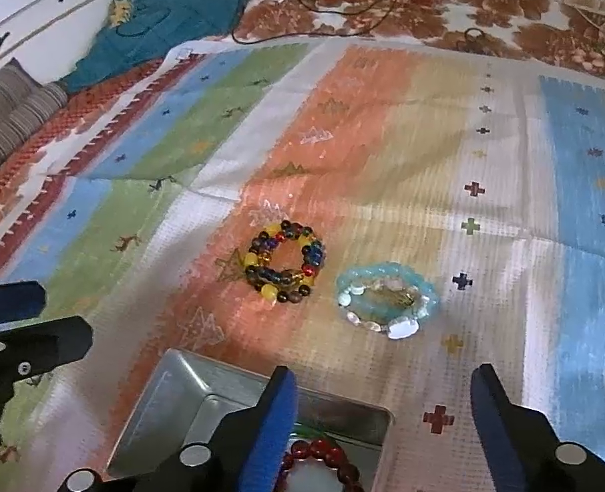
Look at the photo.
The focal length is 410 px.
<question>Find the distance between the point at column 55, row 177 and the camera. Answer in a sentence.</question>
<answer>The point at column 55, row 177 is at a depth of 0.546 meters.</answer>
<question>how far away is the point at column 302, row 61 from the camera in this shot
Answer in a sentence.</question>
<answer>The depth at the point at column 302, row 61 is 0.629 meters.</answer>
<question>How far is the point at column 314, row 257 from me, looking through this camera? Answer in a sentence.</question>
<answer>The estimated depth of the point at column 314, row 257 from the camera is 0.348 meters.</answer>
<question>In this picture, how far from the camera is the point at column 190, row 60? Answer in a sentence.</question>
<answer>Measured from the camera, the point at column 190, row 60 is 0.756 meters away.</answer>
<question>Say the depth of the point at column 227, row 297. Answer in a sentence.</question>
<answer>The z-distance from the camera to the point at column 227, row 297 is 0.340 meters.</answer>
<question>Using depth, how far is the point at column 314, row 257 from the point at column 227, row 297? Answer in a sentence.</question>
<answer>The point at column 314, row 257 and the point at column 227, row 297 sit about 0.081 meters from each other.</answer>
